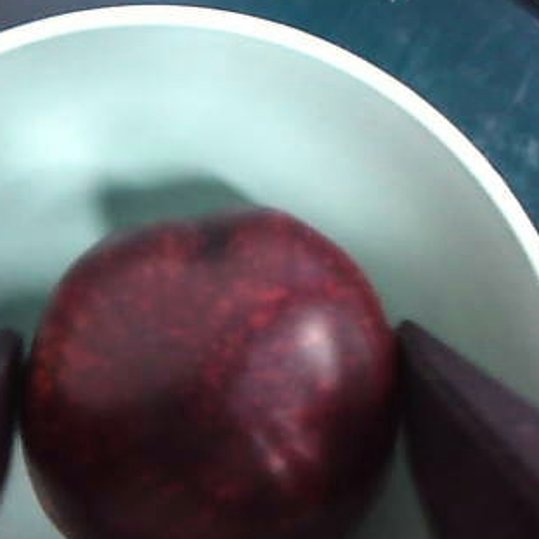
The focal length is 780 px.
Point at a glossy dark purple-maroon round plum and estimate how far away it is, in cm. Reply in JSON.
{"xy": [210, 413], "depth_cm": 9.7}
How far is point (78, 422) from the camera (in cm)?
10.1
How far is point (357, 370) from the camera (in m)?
0.103
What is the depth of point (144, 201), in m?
0.162
